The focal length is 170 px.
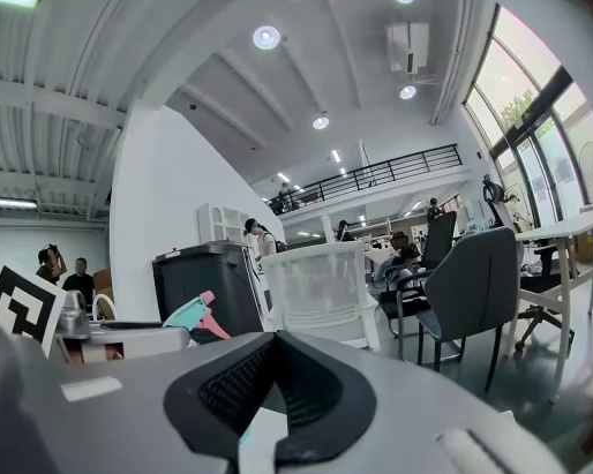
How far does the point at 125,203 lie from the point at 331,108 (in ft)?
19.782

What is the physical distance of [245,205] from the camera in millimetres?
3442

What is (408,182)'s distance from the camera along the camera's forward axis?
448.7cm

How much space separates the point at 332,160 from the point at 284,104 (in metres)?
2.514

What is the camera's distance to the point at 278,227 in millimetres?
4715

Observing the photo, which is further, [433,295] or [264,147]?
[264,147]

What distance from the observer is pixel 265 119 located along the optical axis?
5.231m

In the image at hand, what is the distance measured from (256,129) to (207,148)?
11.500ft

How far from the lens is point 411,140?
448.7 cm

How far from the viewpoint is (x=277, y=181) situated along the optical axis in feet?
22.653

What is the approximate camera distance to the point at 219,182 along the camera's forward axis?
9.531 feet

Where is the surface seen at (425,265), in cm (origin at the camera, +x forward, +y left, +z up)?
(119.2, -99.2, -20.7)

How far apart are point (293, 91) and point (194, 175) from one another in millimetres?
4209

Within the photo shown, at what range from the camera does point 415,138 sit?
4.421 meters

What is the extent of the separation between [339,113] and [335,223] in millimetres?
3657

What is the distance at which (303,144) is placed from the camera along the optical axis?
5738 millimetres

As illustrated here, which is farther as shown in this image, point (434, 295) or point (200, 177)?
point (200, 177)

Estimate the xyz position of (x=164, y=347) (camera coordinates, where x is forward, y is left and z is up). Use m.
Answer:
(0.115, 0.119, -0.101)

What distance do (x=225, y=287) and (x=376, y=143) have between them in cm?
589.2

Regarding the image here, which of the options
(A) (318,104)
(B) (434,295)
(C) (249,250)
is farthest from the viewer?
(A) (318,104)

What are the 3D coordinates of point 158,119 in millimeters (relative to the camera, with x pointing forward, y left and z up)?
(1107, 1178, 1074)

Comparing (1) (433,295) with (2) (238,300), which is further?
(2) (238,300)

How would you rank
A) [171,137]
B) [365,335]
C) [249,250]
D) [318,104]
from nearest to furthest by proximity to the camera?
[365,335] → [249,250] → [171,137] → [318,104]
